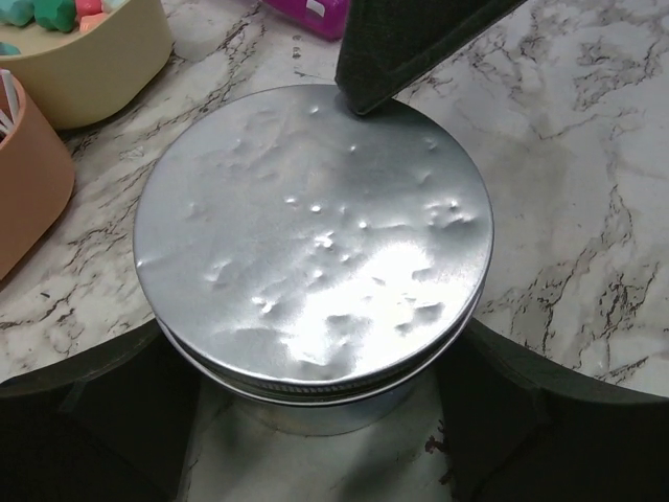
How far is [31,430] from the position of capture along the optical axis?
61 millimetres

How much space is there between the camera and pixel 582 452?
0.057 metres

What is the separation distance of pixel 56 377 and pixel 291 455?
7.7 cm

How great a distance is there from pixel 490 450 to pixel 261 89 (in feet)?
0.660

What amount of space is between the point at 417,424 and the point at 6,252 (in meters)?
0.161

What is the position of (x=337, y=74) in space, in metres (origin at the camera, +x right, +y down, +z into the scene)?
(0.000, -0.046, 0.104)

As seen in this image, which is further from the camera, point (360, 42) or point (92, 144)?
point (92, 144)

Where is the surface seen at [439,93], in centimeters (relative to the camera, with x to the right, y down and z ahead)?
(5.5, -8.7, 21.9)

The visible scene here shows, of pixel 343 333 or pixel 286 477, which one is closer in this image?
pixel 343 333

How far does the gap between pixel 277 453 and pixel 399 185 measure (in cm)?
9.3

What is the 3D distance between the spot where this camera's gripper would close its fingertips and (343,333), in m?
0.069

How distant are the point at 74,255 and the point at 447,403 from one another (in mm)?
155

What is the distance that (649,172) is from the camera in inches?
7.55

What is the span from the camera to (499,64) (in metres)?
0.233

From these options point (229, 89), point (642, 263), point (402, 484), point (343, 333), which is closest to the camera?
point (343, 333)

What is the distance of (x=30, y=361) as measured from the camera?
0.476ft

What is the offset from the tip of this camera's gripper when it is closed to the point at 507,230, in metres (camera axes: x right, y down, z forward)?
(0.079, -0.030, 0.025)

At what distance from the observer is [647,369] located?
0.474 ft

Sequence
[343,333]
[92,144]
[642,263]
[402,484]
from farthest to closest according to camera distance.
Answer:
1. [92,144]
2. [642,263]
3. [402,484]
4. [343,333]

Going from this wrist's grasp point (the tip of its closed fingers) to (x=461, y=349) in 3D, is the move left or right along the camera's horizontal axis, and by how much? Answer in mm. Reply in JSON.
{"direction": "right", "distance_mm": 40}

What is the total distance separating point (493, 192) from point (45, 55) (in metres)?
0.198

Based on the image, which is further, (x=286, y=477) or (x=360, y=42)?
(x=286, y=477)

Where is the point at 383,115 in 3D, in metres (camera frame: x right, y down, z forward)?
(0.012, -0.037, 0.108)

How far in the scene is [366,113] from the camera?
10.8cm

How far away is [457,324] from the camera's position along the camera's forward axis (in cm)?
8.3

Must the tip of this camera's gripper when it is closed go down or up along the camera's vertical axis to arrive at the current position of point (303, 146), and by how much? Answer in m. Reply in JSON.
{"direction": "up", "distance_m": 0.046}

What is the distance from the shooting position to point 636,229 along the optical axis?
6.89 inches
